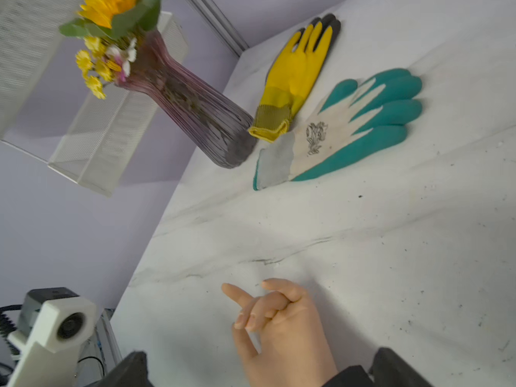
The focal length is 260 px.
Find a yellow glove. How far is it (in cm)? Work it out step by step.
Location: (296, 68)
Edges: (262, 138), (320, 19)
Size in pixels = sqrt((320 - 262)**2 + (138 - 19)**2) = 132 px
Real size ~ 20.8 cm
Distance from the camera = focal length * real size / size in pixels = 260 * 20.8 / 132 = 41.0 cm
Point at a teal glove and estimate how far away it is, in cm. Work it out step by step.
Location: (354, 123)
Edges: (257, 162), (420, 89)
Size in pixels = sqrt((420 - 257)**2 + (162 - 89)**2) = 179 px
Real size ~ 21.7 cm
Distance from the camera = focal length * real size / size in pixels = 260 * 21.7 / 179 = 31.5 cm
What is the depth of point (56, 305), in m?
0.19
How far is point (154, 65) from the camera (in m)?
0.35
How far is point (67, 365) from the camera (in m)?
0.21
